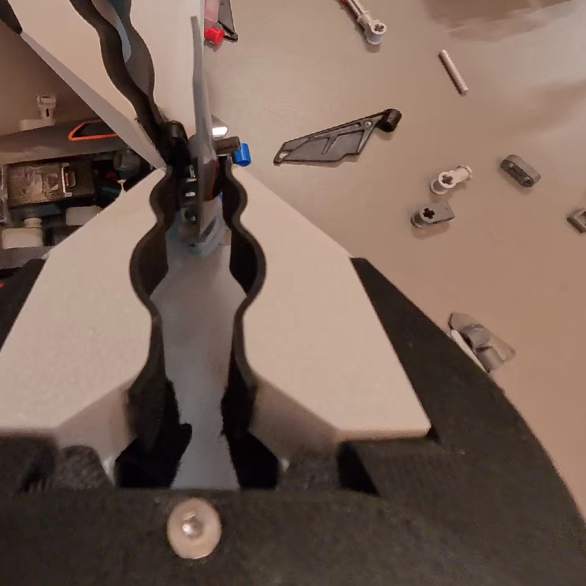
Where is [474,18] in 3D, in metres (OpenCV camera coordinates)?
(0.087, -0.141, 0.230)

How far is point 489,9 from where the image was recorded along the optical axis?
9.15 inches

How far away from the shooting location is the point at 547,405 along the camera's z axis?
200 millimetres

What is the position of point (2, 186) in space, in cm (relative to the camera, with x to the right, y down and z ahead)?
(-10.8, -4.0, 14.5)

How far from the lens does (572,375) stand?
204 mm

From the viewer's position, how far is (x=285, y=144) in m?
0.200

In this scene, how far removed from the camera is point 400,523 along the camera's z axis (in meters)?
0.059

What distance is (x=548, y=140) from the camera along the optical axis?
22.2 cm

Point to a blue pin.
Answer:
[242,155]

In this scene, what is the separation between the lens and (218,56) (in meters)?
0.204

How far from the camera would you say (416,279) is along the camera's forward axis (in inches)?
7.91

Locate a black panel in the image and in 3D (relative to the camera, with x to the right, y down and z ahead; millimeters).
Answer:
[338,140], at (18, -72, 204)
